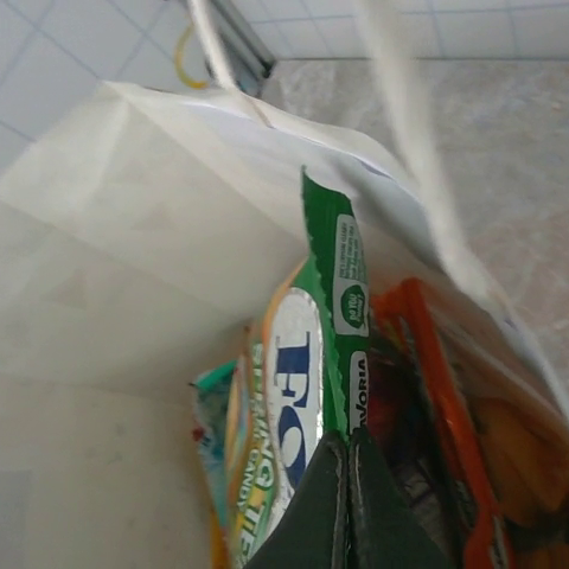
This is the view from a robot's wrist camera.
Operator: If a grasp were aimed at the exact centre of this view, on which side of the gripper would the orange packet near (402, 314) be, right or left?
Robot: right
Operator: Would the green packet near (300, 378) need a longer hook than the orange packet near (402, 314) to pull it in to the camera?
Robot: no
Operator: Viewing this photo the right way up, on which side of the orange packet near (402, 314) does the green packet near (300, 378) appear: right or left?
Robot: left
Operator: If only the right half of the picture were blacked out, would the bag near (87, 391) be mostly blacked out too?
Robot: no
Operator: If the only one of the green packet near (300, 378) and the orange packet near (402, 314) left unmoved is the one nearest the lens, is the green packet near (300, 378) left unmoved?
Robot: yes
